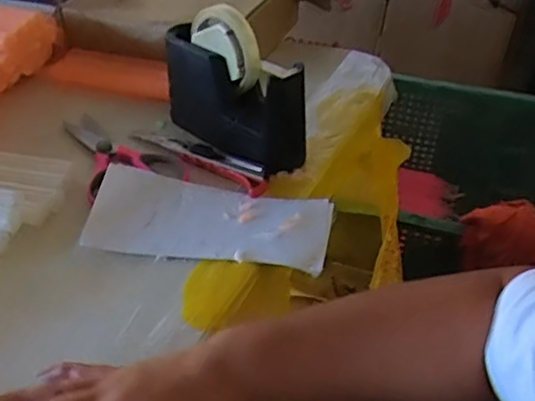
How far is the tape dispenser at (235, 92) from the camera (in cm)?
62.6
